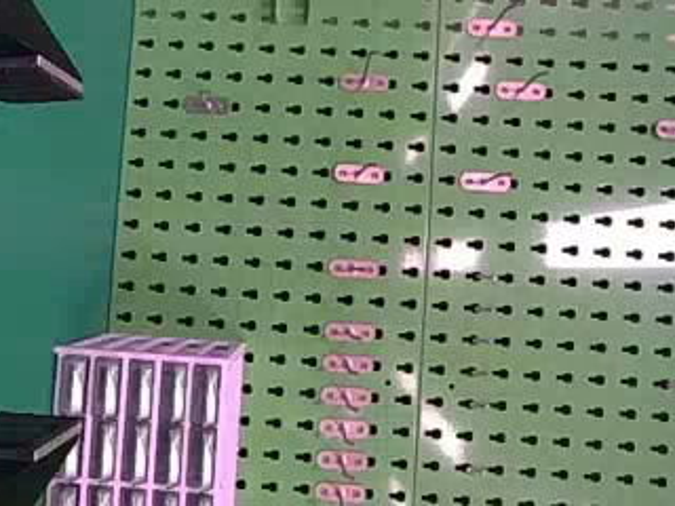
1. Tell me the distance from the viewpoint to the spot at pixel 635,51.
It's roughly 0.769 m from the lens.
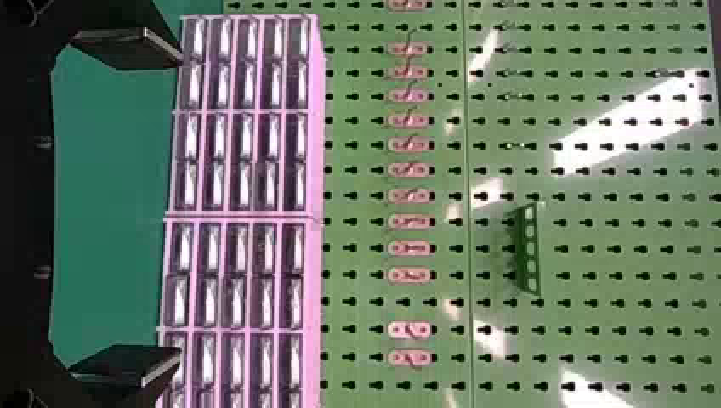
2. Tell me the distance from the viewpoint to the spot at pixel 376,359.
It's roughly 0.678 m from the lens.
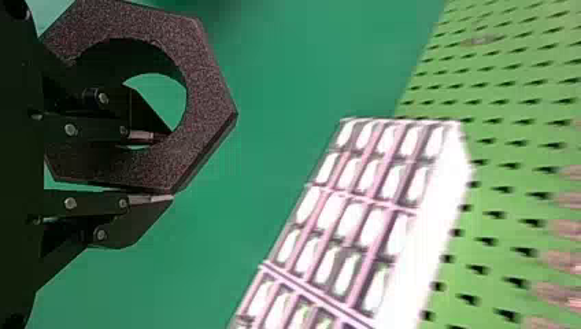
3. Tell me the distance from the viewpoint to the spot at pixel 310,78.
It's roughly 0.535 m from the lens.
